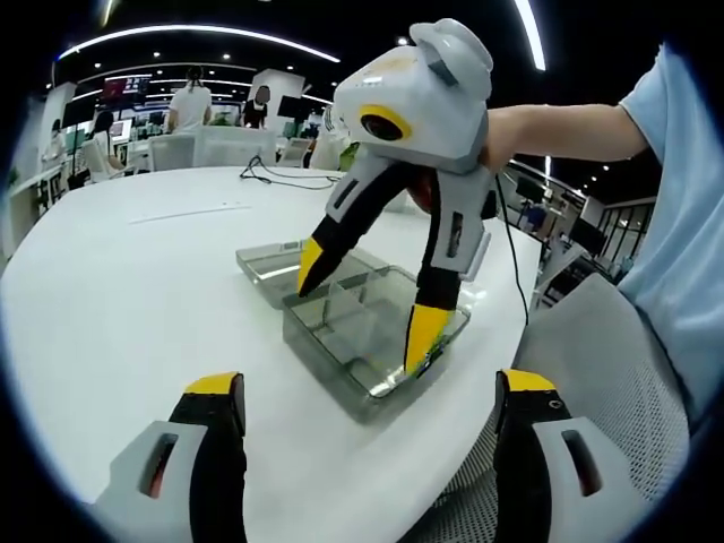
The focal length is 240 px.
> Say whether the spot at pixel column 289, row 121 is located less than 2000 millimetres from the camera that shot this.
nope
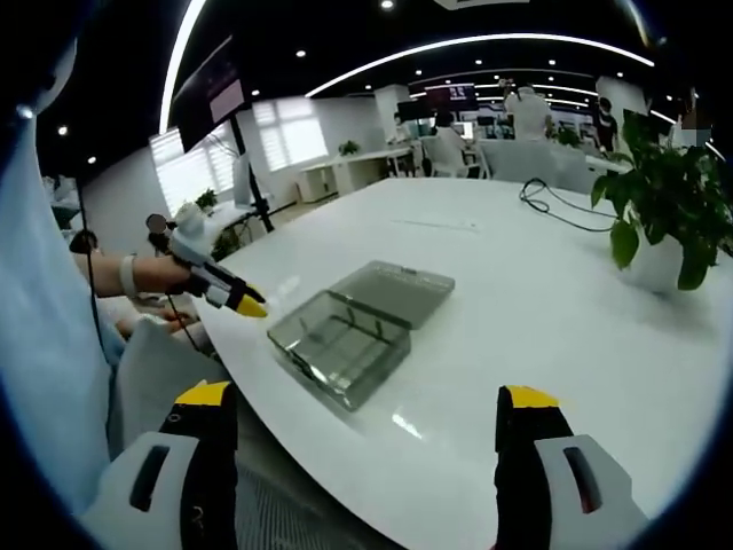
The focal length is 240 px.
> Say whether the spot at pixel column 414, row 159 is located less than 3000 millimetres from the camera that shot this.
nope
